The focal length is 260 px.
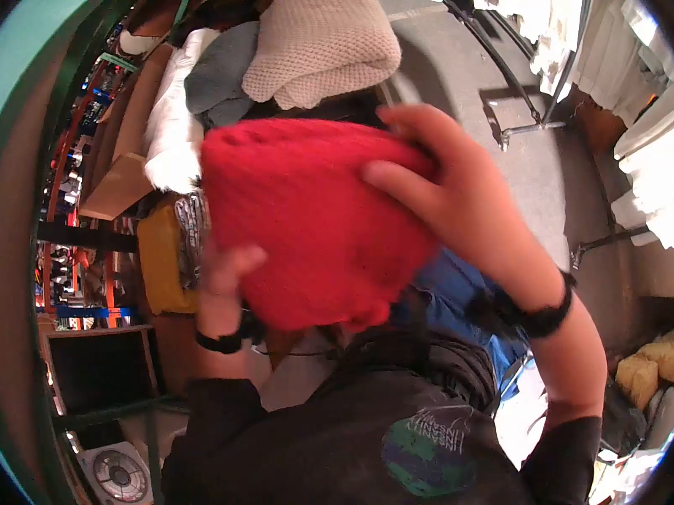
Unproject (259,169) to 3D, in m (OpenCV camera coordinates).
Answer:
(-0.049, -0.052, 0.153)

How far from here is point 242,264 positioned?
22.8 centimetres

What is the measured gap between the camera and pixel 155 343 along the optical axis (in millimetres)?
1112

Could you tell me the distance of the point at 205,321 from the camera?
0.967 ft

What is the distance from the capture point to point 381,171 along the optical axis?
6.34 inches

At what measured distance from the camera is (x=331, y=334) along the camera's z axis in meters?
0.691

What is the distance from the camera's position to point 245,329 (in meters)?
0.330

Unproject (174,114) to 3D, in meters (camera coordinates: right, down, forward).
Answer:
(-0.431, -0.364, 0.513)

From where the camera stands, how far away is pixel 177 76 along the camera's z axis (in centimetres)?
51.1

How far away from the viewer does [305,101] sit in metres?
0.448

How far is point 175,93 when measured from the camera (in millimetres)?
501
